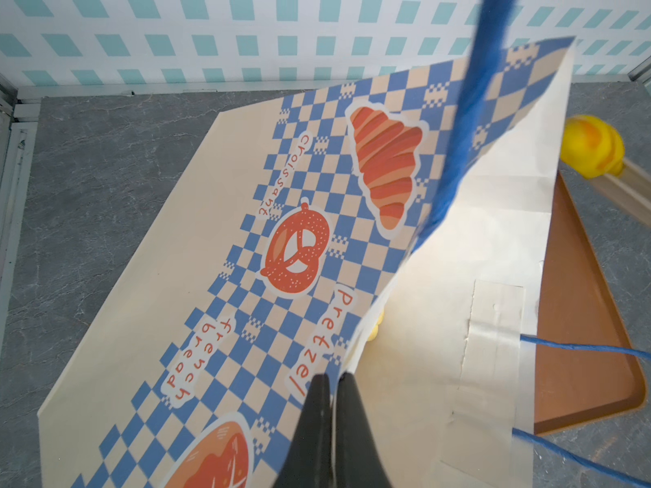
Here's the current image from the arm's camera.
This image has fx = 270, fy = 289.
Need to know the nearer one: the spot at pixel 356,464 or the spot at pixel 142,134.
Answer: The spot at pixel 356,464
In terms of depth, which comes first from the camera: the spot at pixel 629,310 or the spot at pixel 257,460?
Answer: The spot at pixel 257,460
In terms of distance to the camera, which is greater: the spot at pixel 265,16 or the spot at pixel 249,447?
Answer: The spot at pixel 265,16
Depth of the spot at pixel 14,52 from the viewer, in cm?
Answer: 36.5cm
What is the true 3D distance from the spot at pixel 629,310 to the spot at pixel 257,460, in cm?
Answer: 56.6cm
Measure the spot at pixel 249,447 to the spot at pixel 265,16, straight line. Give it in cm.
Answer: 45.7cm
